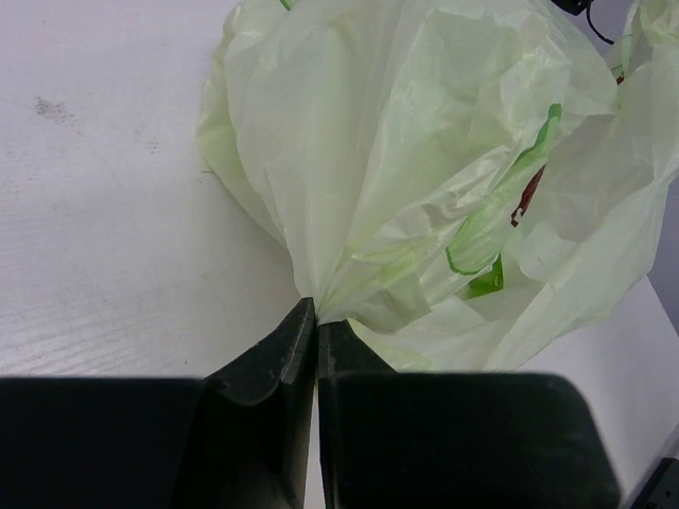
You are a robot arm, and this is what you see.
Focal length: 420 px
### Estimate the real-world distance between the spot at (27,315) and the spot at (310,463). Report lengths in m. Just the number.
0.217

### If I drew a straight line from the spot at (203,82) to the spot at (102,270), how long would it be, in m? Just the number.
0.168

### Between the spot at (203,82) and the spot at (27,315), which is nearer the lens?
spot at (27,315)

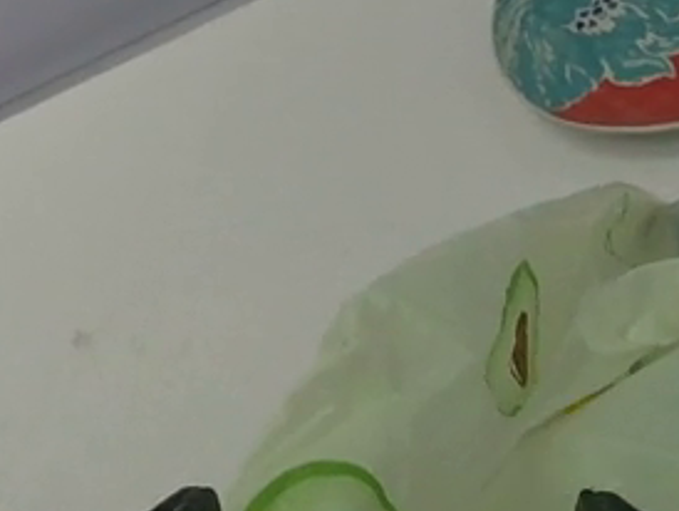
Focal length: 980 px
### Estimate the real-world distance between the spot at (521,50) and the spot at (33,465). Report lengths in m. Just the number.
0.403

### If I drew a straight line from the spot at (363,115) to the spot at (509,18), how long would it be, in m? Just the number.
0.113

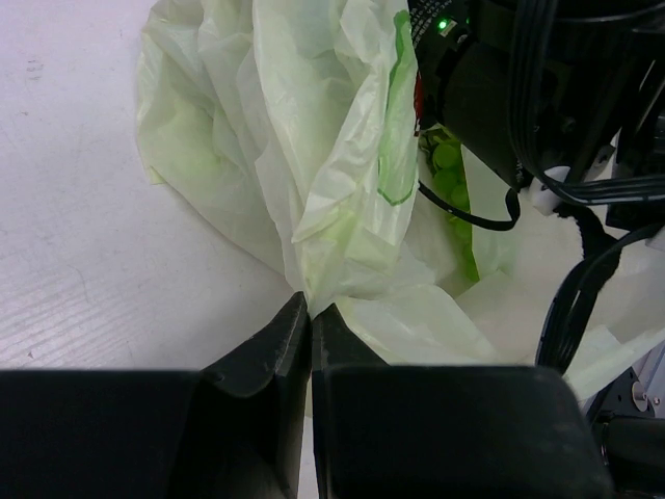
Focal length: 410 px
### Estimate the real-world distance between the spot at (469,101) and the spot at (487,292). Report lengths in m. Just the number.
0.180

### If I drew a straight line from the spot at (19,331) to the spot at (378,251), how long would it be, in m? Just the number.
0.165

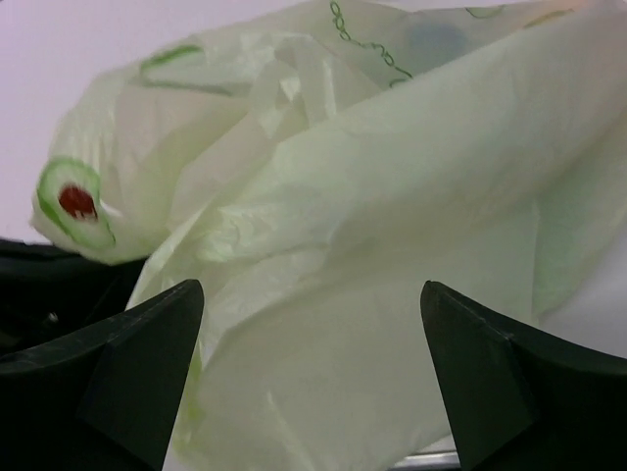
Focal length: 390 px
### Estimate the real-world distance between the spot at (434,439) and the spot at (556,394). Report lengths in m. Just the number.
0.296

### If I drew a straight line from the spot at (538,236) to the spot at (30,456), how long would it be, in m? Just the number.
0.335

